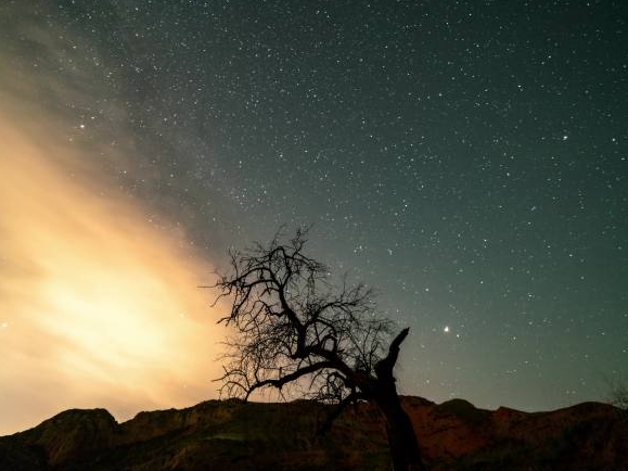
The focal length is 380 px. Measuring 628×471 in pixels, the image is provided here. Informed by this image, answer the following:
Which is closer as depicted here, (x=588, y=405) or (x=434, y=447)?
(x=588, y=405)

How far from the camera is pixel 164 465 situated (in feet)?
79.1

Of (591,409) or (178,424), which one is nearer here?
(591,409)

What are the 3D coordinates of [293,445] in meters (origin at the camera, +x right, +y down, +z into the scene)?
(-1.47, 14.96, 26.27)

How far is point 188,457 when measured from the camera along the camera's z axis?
2331 cm

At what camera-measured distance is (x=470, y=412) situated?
96.9ft

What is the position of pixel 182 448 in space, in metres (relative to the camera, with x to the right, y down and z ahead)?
(-9.02, 14.82, 25.48)

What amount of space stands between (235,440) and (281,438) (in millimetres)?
3320

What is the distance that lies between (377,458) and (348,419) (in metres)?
8.99

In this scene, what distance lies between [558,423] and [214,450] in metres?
21.3

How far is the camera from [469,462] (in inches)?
344

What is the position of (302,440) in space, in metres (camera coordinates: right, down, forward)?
(-0.89, 15.05, 27.14)

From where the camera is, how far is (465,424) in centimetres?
2867

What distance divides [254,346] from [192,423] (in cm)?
2926

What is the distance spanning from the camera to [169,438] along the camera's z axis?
109ft

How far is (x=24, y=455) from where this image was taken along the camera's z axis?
110ft

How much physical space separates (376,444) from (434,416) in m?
6.23

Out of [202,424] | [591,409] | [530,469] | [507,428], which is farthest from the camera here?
[202,424]

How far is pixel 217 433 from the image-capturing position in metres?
28.5

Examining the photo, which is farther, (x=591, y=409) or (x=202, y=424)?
(x=202, y=424)

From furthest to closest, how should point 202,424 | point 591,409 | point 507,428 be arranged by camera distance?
point 202,424
point 507,428
point 591,409

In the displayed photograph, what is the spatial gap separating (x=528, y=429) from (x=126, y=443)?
34.4m

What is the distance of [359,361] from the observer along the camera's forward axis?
12.2m
